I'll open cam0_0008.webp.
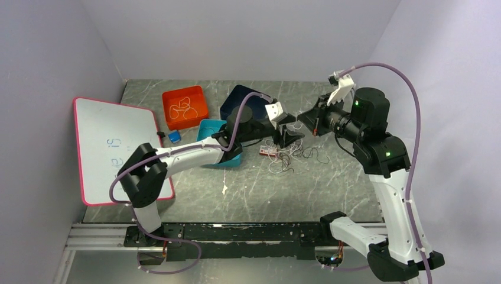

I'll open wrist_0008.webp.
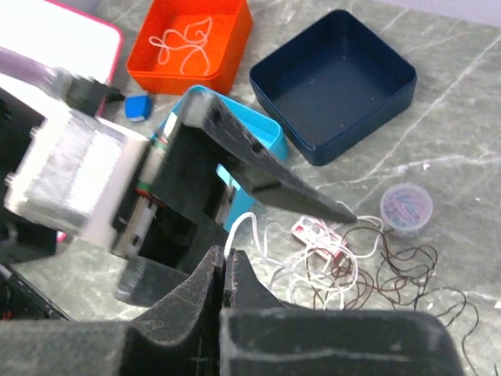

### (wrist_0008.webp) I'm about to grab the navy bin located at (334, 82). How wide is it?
about 0.193m

